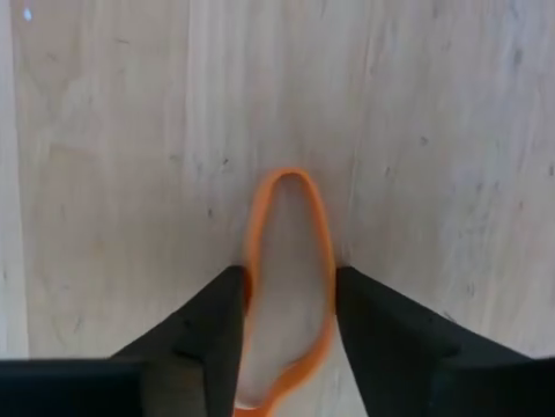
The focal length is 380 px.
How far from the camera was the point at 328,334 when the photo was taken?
10.1 centimetres

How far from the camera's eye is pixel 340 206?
0.308ft

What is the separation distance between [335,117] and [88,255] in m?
0.073

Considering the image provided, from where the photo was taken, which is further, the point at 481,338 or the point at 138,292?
the point at 138,292

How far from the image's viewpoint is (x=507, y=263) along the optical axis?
0.097 metres

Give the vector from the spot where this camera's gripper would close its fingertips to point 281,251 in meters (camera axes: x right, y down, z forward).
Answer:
(-0.003, -0.009, -0.014)

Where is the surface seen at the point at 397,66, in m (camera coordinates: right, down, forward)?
(0.027, -0.033, 0.088)

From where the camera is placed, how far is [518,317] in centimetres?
10.0

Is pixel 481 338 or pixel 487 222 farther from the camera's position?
pixel 487 222

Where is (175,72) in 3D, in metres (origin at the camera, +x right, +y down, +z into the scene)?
(-0.024, -0.032, 0.087)

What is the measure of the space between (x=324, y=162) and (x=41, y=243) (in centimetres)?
7.7

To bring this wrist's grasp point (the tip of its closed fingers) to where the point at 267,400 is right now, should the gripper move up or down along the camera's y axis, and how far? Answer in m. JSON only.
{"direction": "down", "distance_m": 0.034}

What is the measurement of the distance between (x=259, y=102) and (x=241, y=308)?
0.162 ft

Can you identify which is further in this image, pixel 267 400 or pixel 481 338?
pixel 267 400

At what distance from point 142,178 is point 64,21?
41 mm

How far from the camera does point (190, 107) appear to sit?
0.292ft

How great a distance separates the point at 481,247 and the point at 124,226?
91 mm

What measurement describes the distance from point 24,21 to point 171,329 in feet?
0.261

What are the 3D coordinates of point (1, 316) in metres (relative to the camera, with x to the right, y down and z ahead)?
(-0.077, 0.030, 0.099)

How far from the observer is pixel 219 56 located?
87 mm

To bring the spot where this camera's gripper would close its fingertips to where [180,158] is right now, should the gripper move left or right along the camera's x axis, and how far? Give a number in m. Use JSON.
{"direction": "left", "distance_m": 0.028}

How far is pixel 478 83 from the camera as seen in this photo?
0.089 meters

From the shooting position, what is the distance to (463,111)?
0.090 metres

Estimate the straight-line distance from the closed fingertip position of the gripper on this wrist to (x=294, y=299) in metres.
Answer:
0.012

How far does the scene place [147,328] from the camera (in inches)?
3.95
